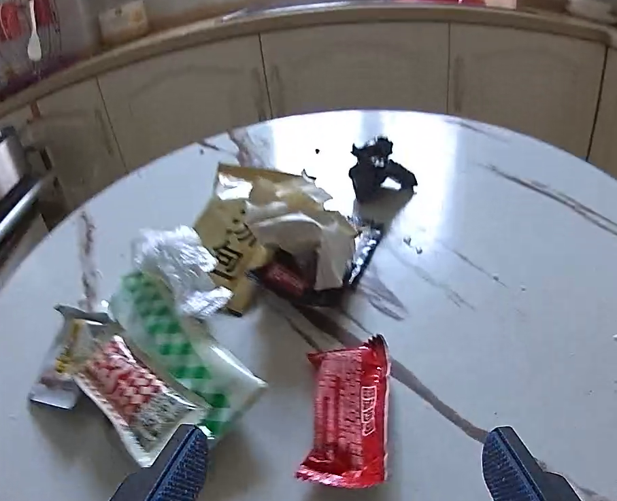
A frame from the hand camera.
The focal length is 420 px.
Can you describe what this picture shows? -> Several snack packets, crumpled wrappers and bits of rubbish lie on a round white table in a kitchen, with gripper fingers at the bottom edge.
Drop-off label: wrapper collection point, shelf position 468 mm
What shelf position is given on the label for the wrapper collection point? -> The label gives a shelf position of 468 mm.
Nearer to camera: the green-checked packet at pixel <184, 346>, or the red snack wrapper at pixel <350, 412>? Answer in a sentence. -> Checking the green-checked packet at pixel <184, 346> against the red snack wrapper at pixel <350, 412>, the one with less depth is the red snack wrapper.
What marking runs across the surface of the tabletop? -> Dark marble-like veins
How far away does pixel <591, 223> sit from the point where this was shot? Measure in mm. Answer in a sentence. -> In this image, the depth of pixel <591, 223> is roughly 257 millimeters.
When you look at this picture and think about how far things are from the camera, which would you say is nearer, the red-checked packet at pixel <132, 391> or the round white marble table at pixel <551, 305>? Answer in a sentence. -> In the comparison between the red-checked packet at pixel <132, 391> and the round white marble table at pixel <551, 305>, the closer to the camera is the red-checked packet.
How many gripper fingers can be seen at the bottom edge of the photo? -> Two
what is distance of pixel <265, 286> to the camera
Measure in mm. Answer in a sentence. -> The camera sees pixel <265, 286> at a depth of 225 millimeters.
